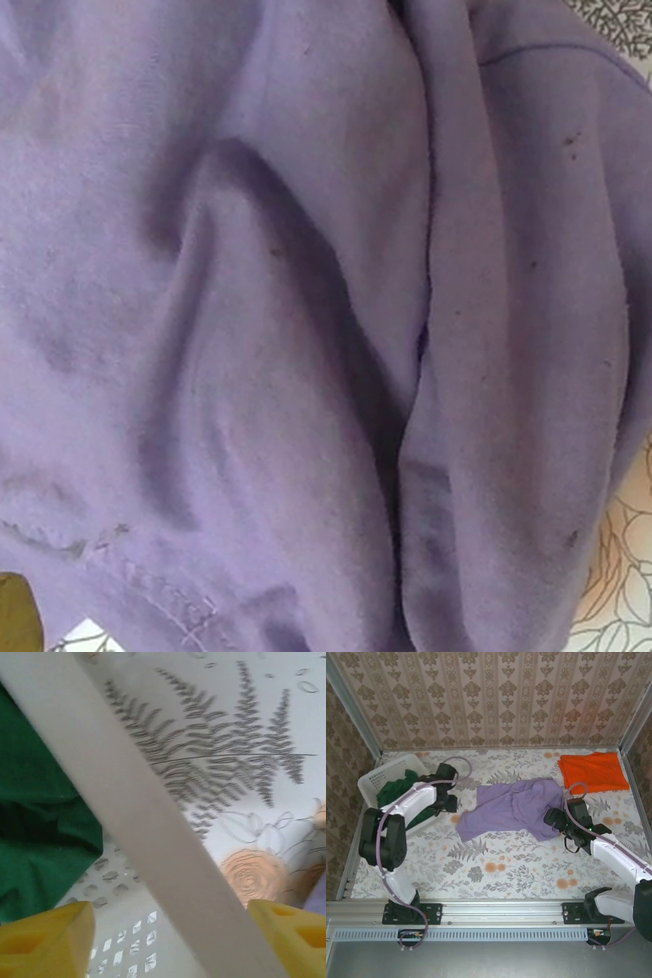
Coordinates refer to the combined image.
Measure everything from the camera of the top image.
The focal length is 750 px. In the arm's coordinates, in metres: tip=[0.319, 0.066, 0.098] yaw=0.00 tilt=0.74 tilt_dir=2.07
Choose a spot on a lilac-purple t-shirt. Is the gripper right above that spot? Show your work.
Lilac-purple t-shirt: at (201, 282)
Spot straight below the gripper: (483, 560)
Gap right in the image ≈ -0.058 m
Gap up in the image ≈ 0.056 m
Image right, in the arm's axes = (cos(yaw), sin(yaw)) = (cos(0.00), sin(0.00)) = (1.000, 0.000)
Image up, in the arm's axes = (-sin(yaw), cos(yaw)) = (0.000, 1.000)
Move = gap right * image right + gap up * image up = -0.058 * (1.000, 0.000) + 0.056 * (0.000, 1.000) = (-0.058, 0.056) m
Goal = tip + move = (0.319, 0.066) + (-0.058, 0.056) = (0.261, 0.122) m
Distance to move = sqrt((-0.058)^2 + 0.056^2) = 0.081 m
Lined up (within 0.02 m)? 0.081 >= 0.02, so no
